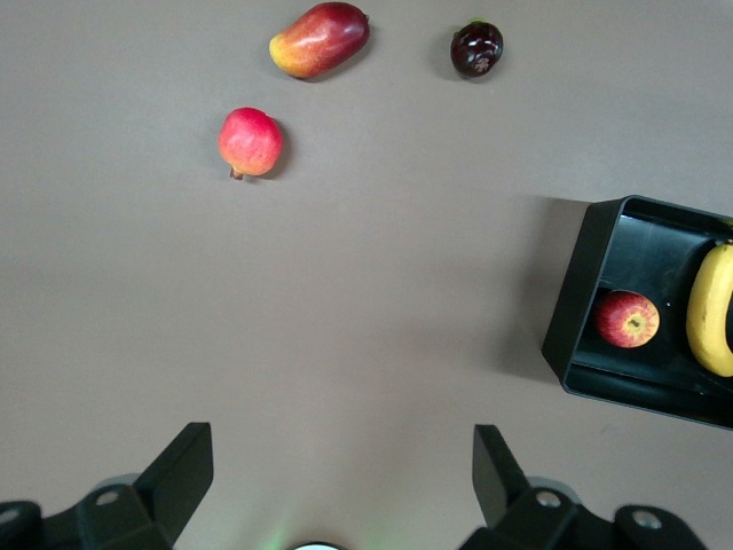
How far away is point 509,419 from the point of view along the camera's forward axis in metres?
0.65

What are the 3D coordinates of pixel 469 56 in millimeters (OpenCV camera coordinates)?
(117, -264, 521)

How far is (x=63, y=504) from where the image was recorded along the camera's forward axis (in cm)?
69.5

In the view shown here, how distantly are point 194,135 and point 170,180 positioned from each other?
0.226 ft

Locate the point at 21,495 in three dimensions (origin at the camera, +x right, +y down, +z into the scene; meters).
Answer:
(-0.548, 0.338, 0.693)

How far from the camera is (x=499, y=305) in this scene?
619 millimetres

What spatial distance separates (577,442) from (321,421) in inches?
15.02

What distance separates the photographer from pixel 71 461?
0.68 m

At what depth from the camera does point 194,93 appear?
0.58 meters

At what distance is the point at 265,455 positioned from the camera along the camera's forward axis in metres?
0.67

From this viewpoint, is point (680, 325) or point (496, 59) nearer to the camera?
point (496, 59)

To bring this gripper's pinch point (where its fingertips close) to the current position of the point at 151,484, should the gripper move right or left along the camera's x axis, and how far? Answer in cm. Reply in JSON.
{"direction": "left", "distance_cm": 4.7}

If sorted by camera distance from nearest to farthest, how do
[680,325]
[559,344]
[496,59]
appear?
[496,59], [559,344], [680,325]

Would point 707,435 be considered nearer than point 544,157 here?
No

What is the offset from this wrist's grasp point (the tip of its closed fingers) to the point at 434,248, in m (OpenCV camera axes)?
(0.098, -0.106, 0.442)

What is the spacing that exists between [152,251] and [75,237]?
112 millimetres

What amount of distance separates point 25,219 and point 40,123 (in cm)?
13.4

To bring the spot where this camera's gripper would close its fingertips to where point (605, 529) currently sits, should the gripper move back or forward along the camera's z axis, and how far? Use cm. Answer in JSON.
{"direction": "back", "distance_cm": 6.5}

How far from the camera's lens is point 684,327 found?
616mm

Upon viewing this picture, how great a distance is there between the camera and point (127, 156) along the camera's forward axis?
0.59 m

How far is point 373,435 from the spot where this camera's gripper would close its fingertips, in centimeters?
52.4

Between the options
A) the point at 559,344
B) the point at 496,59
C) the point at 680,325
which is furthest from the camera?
the point at 680,325

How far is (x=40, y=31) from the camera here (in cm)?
56.9

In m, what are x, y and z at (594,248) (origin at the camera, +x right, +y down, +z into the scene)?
(0.273, -0.039, 0.536)

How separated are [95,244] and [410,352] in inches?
18.44

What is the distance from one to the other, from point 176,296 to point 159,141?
21.2 cm

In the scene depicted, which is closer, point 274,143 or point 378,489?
point 274,143
